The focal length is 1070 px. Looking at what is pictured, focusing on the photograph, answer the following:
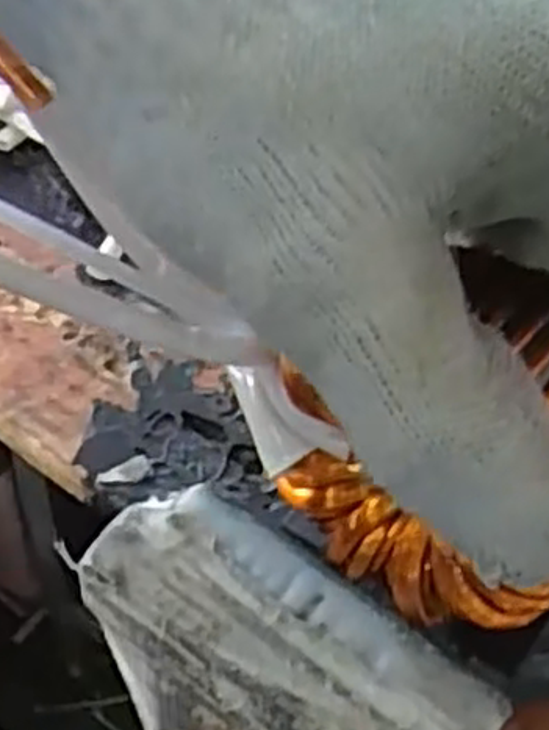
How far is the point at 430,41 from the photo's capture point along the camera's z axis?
162 millimetres

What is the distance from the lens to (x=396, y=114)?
0.162m

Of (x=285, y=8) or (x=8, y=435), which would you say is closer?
(x=285, y=8)

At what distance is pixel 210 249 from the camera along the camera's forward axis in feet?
0.554

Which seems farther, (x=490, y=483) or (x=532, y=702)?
(x=532, y=702)

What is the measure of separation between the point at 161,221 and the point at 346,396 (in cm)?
4.1

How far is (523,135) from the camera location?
0.166 m

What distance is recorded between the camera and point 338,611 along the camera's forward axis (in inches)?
8.70

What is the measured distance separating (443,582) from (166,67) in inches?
4.44

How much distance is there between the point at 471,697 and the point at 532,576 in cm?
4.6

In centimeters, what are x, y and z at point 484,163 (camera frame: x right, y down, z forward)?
(3.3, -3.2, 17.0)

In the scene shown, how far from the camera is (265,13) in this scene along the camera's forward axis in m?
0.163

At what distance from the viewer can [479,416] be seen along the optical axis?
0.161m

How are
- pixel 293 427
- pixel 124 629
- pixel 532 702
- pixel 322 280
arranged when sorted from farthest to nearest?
pixel 532 702, pixel 124 629, pixel 293 427, pixel 322 280

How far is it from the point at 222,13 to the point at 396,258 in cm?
4.5

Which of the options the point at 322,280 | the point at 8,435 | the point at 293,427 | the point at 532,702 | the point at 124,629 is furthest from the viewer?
the point at 8,435

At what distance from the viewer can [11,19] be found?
18.2 cm

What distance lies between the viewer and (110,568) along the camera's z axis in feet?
0.763

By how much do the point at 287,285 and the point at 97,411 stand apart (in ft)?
0.865

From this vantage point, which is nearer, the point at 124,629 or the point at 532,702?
the point at 124,629

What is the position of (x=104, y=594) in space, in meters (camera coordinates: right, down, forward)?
(-0.037, 0.050, 0.233)

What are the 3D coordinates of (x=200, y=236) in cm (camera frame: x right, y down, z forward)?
(-1.1, -2.0, 16.9)
